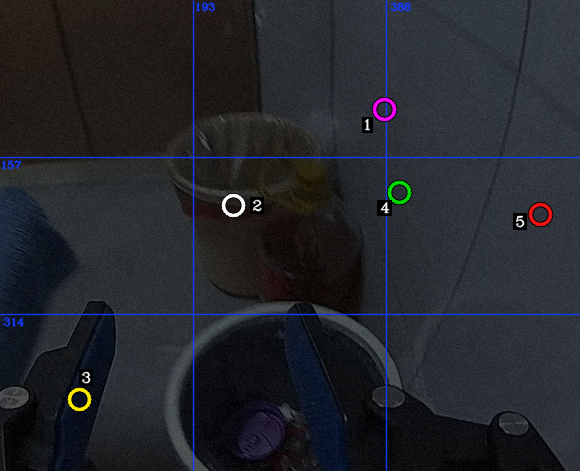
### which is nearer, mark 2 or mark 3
Mark 3

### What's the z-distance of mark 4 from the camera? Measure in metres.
0.466 m

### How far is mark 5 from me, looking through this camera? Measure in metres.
0.208 m

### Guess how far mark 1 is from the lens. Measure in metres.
0.498 m

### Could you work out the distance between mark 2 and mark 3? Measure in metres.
0.592 m

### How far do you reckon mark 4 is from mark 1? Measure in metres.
0.107 m

